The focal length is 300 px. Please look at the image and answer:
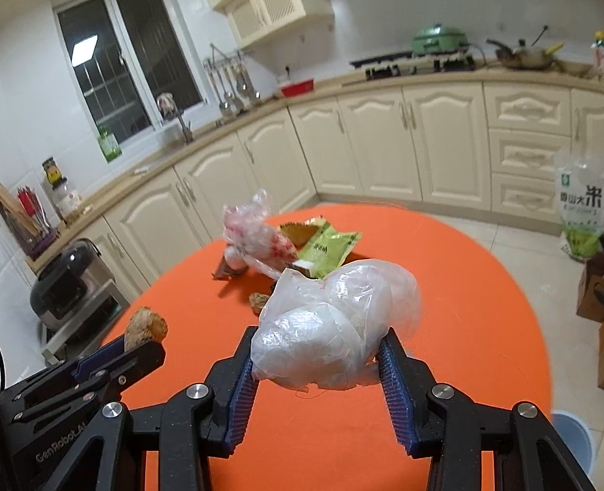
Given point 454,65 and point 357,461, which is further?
point 454,65

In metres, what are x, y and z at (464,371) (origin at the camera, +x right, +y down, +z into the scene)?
(0.127, 0.098, 0.192)

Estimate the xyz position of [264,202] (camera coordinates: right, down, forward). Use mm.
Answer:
(-44, -50, 344)

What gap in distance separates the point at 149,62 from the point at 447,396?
2.44 m

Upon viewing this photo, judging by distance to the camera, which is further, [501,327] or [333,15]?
[333,15]

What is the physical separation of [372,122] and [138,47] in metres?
1.79

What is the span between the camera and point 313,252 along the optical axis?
0.37 metres

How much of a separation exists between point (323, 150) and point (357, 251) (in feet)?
5.27

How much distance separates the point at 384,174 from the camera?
5.427 ft

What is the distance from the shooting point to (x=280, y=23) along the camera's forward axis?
5.511 feet

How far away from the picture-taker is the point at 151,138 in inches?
68.63

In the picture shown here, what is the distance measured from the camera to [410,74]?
1228 mm

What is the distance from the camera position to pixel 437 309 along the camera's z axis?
0.828 feet

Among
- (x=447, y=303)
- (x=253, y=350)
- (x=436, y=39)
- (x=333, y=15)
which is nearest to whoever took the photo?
(x=253, y=350)

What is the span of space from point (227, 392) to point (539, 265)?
1440 millimetres

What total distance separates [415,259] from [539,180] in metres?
1.24

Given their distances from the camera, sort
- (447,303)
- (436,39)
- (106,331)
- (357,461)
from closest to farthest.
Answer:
1. (357,461)
2. (447,303)
3. (106,331)
4. (436,39)

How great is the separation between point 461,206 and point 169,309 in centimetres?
149.1

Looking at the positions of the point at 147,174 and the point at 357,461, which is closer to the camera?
the point at 357,461

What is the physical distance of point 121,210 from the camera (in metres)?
1.21

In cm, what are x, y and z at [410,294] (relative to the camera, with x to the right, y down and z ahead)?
(5.0, 2.2, 13.0)

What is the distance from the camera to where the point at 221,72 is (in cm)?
201.5

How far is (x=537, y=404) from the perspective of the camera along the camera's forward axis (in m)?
0.14
